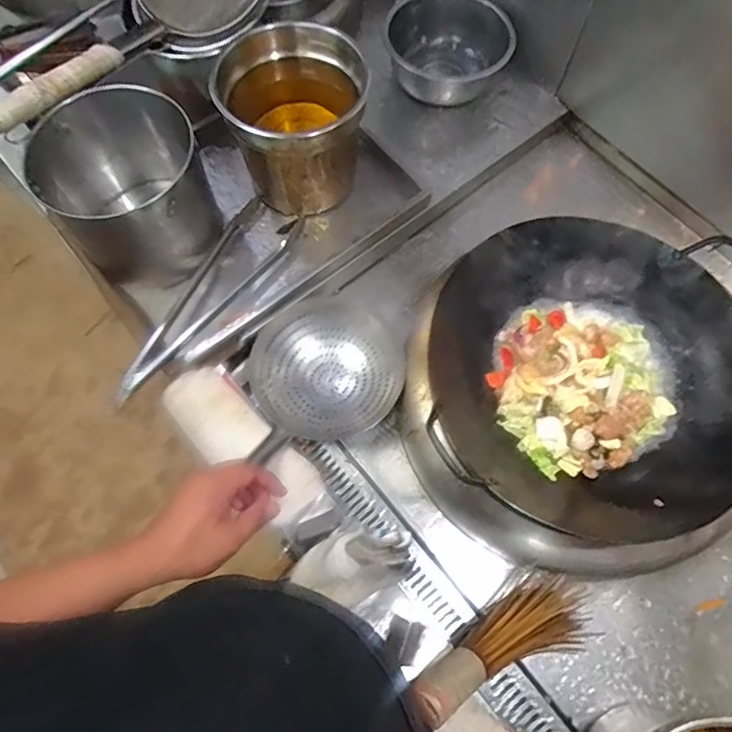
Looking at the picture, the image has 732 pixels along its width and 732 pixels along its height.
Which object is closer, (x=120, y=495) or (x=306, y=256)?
(x=306, y=256)

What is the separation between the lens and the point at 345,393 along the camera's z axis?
2.949 ft

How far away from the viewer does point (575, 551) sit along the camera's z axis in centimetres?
75.8

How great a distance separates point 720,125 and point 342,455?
817 mm

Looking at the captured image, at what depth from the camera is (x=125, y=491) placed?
61.37 inches

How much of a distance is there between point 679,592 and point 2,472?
1609mm

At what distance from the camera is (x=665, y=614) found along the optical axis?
0.797 meters

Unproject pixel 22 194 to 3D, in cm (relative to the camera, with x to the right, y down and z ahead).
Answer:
(-98.5, -49.2, 159.3)

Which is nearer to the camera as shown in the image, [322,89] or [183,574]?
[183,574]

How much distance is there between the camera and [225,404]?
32.07 inches

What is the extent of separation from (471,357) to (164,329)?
46.2 centimetres

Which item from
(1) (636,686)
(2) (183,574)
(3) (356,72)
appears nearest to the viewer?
(2) (183,574)

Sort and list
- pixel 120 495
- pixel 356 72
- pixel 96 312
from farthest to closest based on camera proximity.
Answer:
pixel 96 312, pixel 120 495, pixel 356 72

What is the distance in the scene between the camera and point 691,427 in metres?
0.752

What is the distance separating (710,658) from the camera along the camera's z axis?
776mm

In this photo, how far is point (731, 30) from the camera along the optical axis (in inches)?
32.35

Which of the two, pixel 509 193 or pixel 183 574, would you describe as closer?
pixel 183 574

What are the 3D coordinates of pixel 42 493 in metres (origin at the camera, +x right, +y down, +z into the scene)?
(-0.886, 0.350, 1.525)

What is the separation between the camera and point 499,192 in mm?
1066

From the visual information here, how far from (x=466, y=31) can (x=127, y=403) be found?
4.130 ft

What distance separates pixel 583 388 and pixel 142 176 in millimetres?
808

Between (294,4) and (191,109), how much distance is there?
11.13 inches

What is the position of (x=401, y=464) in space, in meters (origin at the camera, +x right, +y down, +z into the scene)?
(0.059, 0.161, 0.911)
